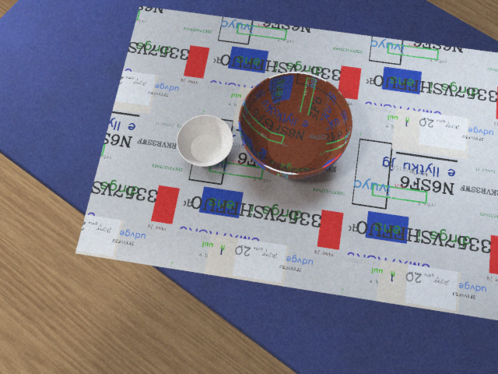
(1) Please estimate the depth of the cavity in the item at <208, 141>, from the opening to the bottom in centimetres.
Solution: 2.8
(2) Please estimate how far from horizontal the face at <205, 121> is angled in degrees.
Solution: 59
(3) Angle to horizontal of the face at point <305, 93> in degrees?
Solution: 63
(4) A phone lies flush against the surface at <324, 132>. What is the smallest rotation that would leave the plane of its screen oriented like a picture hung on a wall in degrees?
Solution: 43
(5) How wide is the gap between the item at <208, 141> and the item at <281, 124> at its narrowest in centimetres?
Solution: 2.3
